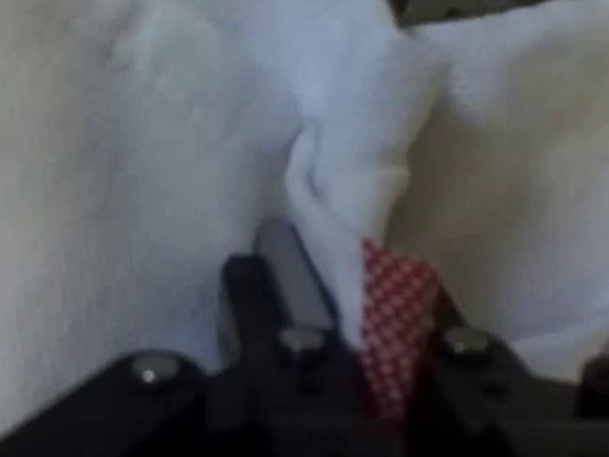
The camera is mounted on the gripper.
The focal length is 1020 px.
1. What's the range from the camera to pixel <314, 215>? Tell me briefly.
I'd estimate 6.3 inches.
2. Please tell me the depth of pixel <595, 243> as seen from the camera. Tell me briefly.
I'd estimate 7.3 inches.
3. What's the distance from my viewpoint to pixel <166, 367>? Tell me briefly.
Pixel <166, 367> sits about 4.7 inches away.
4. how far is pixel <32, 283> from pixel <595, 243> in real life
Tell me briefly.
About 3.8 inches, straight-line.
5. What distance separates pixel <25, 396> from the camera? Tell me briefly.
About 6.6 inches from the camera.
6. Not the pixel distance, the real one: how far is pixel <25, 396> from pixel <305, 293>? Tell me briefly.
Somewhere around 2.1 inches.
